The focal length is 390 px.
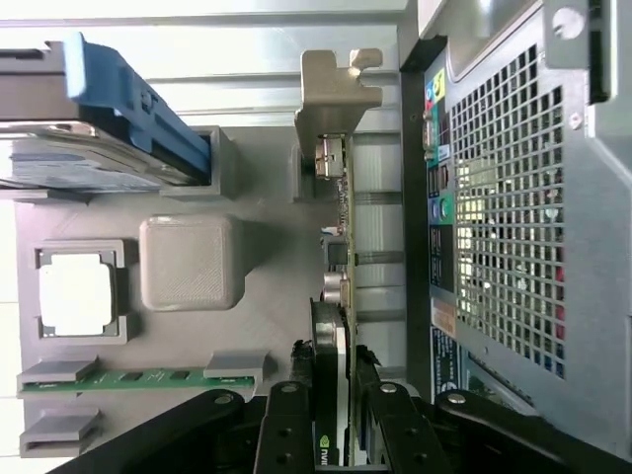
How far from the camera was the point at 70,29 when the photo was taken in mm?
254

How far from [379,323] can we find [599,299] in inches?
6.54

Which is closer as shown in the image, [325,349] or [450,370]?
[325,349]

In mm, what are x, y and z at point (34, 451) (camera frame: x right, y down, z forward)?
(-169, 126, 231)

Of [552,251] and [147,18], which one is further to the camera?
[147,18]

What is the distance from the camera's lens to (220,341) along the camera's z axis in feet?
0.844

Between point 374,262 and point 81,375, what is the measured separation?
7.76 inches

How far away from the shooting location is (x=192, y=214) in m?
0.116

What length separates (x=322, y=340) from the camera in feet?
0.449

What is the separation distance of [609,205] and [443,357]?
168 millimetres

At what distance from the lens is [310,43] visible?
25.7 centimetres

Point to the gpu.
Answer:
(343,237)

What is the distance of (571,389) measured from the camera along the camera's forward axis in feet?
0.393

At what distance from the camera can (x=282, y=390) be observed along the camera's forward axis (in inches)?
4.08

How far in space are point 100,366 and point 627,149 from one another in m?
0.290

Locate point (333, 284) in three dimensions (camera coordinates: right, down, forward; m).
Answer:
(0.007, 0.017, 0.155)

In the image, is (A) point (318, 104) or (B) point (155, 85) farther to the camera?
(B) point (155, 85)

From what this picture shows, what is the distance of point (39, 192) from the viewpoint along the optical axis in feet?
0.694
